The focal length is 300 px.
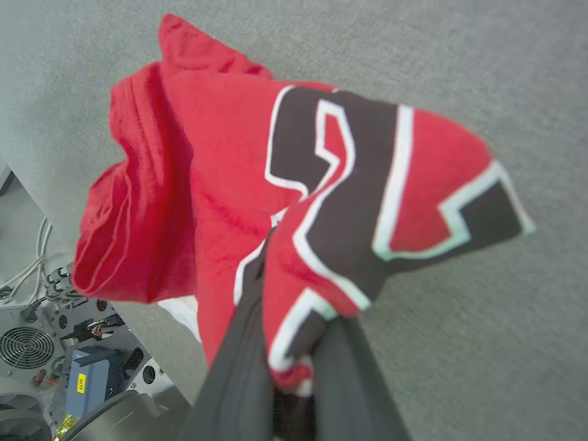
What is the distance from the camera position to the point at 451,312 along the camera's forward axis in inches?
5.77

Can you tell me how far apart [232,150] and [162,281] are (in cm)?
9.2

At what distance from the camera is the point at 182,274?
0.562 ft

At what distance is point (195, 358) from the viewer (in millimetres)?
208

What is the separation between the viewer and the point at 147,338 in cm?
24.0

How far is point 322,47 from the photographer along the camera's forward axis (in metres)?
0.186

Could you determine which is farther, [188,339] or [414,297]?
[188,339]

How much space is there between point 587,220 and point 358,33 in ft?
0.507

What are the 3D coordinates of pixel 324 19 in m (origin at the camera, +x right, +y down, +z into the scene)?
(0.020, -0.129, 0.189)

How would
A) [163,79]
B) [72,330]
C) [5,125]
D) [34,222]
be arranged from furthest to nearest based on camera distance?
[34,222] → [72,330] → [5,125] → [163,79]

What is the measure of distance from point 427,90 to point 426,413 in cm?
16.7

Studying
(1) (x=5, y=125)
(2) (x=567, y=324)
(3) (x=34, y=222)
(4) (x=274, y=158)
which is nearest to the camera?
(4) (x=274, y=158)

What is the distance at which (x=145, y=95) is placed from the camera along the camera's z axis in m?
0.150

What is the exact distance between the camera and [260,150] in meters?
0.105

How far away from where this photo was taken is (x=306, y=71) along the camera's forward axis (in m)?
0.187

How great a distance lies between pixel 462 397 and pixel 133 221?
181 millimetres

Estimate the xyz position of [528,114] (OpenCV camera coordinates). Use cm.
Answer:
(11.5, -5.2, 14.4)

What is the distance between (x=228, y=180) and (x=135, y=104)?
77 millimetres

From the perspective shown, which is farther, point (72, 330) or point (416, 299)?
point (72, 330)

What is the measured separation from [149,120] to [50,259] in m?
0.905

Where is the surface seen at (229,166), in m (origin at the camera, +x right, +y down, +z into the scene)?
(-0.027, -0.022, 0.122)

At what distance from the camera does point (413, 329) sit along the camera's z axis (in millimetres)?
152
